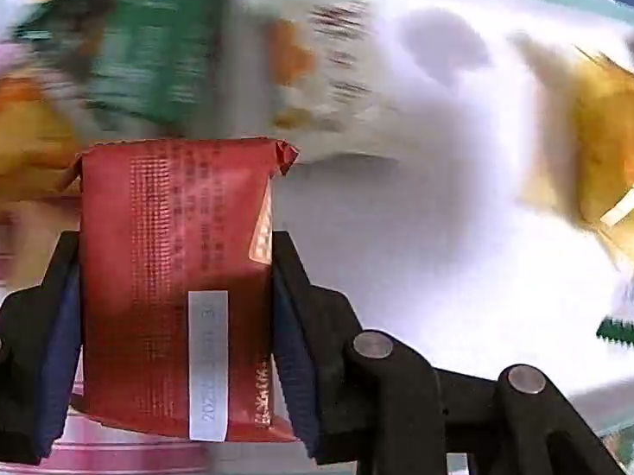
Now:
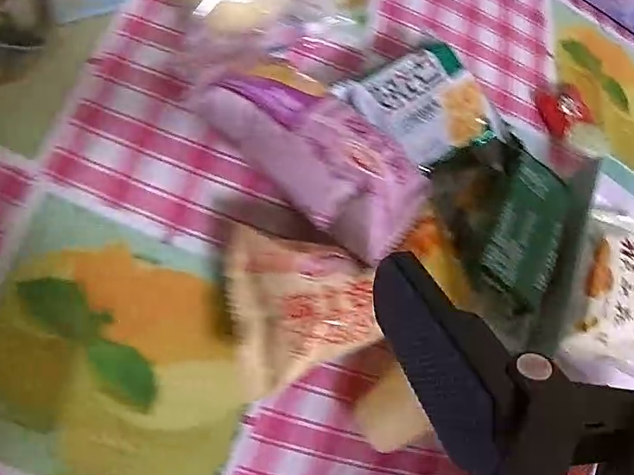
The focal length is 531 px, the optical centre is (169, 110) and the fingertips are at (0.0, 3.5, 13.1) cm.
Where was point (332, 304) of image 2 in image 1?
out of view
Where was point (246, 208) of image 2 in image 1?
out of view
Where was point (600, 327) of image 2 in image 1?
[316, 115]
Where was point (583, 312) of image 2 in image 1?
[275, 105]
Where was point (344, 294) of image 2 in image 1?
out of view
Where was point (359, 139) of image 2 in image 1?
out of view
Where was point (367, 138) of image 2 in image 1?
out of view
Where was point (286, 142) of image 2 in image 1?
out of view
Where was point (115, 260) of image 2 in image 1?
out of view
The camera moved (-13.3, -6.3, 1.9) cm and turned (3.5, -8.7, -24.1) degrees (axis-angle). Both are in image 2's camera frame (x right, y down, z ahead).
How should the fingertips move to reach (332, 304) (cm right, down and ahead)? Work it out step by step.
Match in image 1: out of view, so can't triangulate
Estimated depth ≈ 17.0 cm
Right of the camera ≈ 5.7 cm
Down from the camera ≈ 6.8 cm
From the fingertips = (right, down, depth) - fingertips = (5.7, 6.8, 17.0) - (0.0, 3.5, 13.1) = (5.7, 3.3, 3.9) cm
If I closed now, would that point be between the fingertips? no
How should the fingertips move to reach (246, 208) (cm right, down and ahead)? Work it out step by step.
Match in image 1: out of view, so can't triangulate
Estimated depth ≈ 22.6 cm
Right of the camera = (x - centre x) * depth / focal length = (246 - 169) * 22.6 / 531 = 3.3 cm
Down from the camera = (y - centre y) * depth / focal length = (208 - 110) * 22.6 / 531 = 4.2 cm
From the fingertips = (right, down, depth) - fingertips = (3.3, 4.2, 22.6) - (0.0, 3.5, 13.1) = (3.3, 0.7, 9.5) cm
If I closed now, would that point be between the fingertips? no
